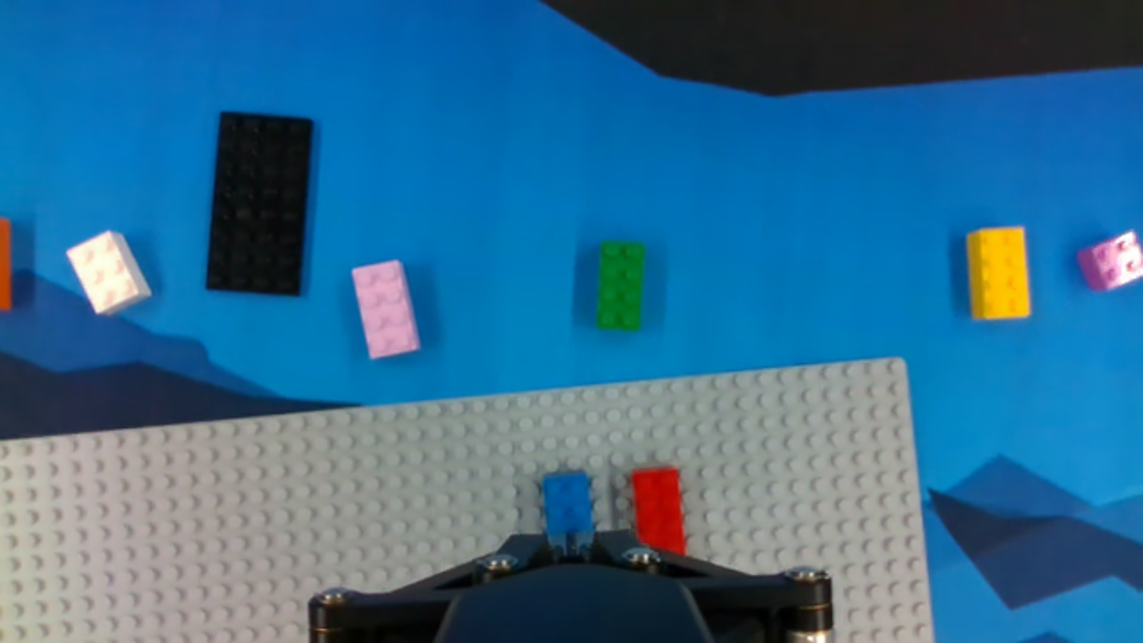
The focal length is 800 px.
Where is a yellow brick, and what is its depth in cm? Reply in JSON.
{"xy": [997, 256], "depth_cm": 28.8}
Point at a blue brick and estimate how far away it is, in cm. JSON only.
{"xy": [565, 484], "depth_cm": 27.7}
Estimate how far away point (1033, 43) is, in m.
0.299
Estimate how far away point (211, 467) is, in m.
0.285
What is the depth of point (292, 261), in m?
0.285
